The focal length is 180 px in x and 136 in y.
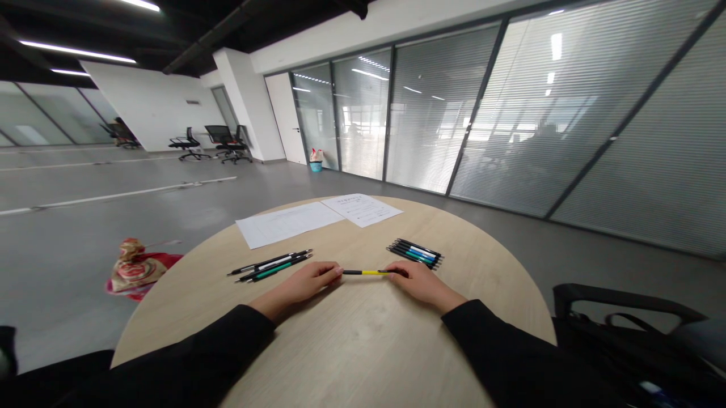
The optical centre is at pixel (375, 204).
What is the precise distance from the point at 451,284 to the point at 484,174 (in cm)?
381.5

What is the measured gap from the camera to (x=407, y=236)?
0.57 m

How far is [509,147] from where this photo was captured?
5.08m

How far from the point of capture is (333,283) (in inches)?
15.19

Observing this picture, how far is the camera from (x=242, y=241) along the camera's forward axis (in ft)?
1.69

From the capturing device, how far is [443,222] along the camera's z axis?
0.66m

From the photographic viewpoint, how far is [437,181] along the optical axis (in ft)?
19.20

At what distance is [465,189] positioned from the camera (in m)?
2.81

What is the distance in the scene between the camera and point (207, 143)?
470.8cm

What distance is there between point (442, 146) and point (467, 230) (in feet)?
22.72

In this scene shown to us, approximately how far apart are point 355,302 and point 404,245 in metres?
0.23

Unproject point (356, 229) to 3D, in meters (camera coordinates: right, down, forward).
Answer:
(-0.063, 0.109, 0.598)

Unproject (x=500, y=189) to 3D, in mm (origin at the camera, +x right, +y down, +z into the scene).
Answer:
(2079, -334, 3022)

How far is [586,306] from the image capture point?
0.56 m

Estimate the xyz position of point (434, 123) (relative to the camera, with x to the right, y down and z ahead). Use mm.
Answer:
(2076, -3857, 6471)

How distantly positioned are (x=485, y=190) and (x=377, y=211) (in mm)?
2837
